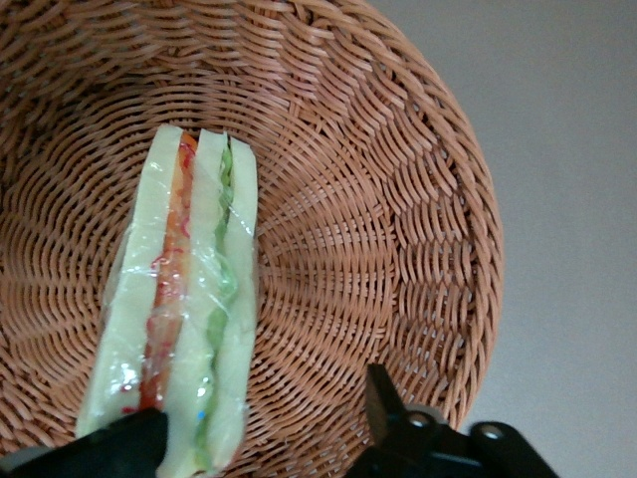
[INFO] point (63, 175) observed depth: 20 cm
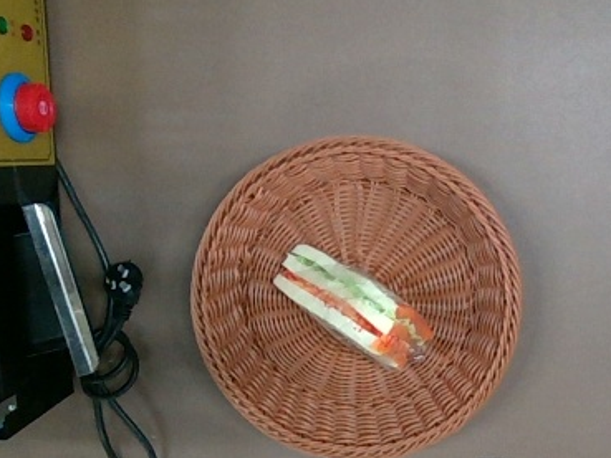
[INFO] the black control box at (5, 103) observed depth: 56 cm
